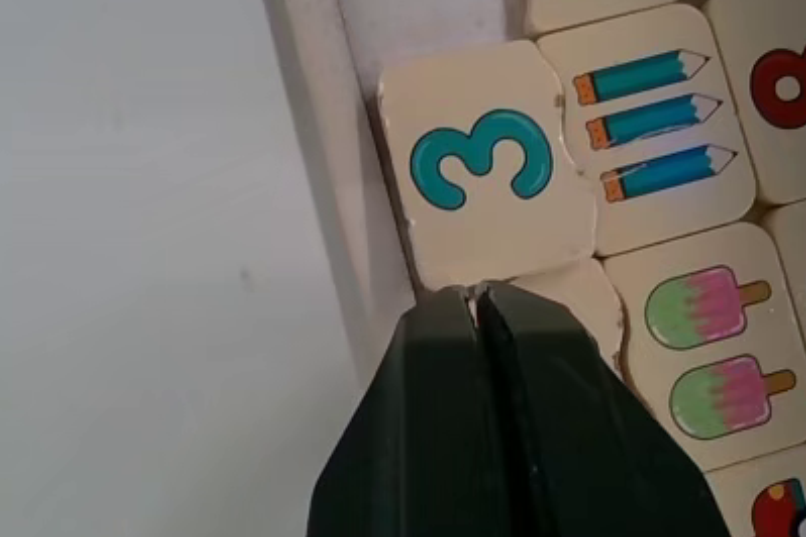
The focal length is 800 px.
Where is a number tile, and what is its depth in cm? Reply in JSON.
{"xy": [495, 202], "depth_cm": 12.0}
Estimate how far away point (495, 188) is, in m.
0.120
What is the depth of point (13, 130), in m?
0.125
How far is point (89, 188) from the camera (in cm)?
12.4
